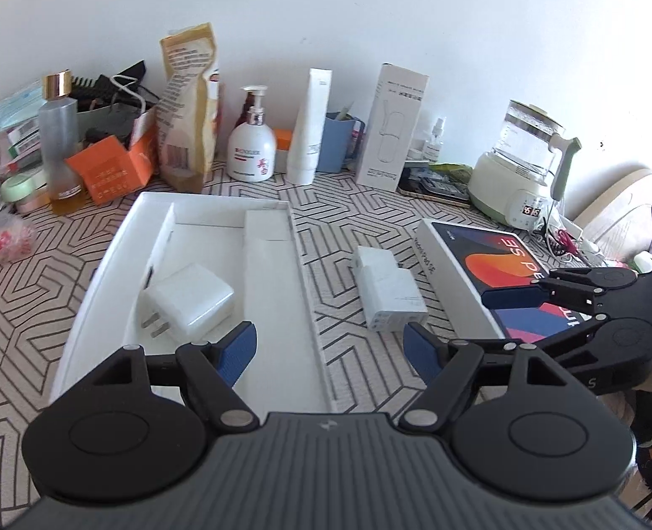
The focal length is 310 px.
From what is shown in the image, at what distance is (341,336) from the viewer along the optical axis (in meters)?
0.26

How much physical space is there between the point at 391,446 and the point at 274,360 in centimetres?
14.6

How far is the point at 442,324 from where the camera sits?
291 millimetres

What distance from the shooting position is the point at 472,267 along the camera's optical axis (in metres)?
0.31

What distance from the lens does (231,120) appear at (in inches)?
19.27

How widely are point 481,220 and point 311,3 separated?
499 millimetres

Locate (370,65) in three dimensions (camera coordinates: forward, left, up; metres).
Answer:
(0.490, -0.083, 0.368)

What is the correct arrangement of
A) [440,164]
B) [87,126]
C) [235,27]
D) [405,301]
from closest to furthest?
[405,301]
[87,126]
[235,27]
[440,164]

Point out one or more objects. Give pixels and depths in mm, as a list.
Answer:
- open white box tray (113, 263): 216 mm

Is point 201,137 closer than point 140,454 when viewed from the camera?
No

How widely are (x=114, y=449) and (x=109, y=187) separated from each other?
38.0cm

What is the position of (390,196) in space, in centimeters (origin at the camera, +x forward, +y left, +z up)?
(51.6, -11.0, 11.6)

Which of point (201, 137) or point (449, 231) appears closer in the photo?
point (201, 137)

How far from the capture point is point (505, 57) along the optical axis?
50.4 cm

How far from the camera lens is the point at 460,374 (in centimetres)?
7.6

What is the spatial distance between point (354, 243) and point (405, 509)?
0.34 meters

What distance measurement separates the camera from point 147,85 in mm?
413

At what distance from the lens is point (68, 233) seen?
275 mm
